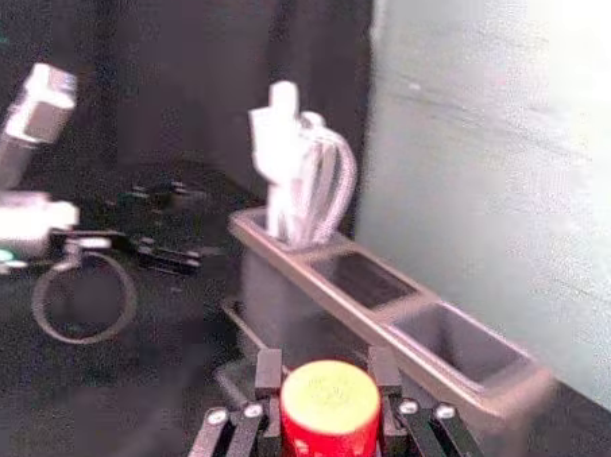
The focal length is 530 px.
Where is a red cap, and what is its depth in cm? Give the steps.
Position in the image: (329, 415)
Edges: (281, 417), (381, 417)
Span in pixels = 381 - 281 = 100 px
Physical span ~ 2.4 cm
Distance = focal length * physical span / span in pixels = 530 * 2.4 / 100 = 12.7 cm
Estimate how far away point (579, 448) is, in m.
0.434
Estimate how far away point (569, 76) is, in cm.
74.2
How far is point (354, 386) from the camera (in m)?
0.133
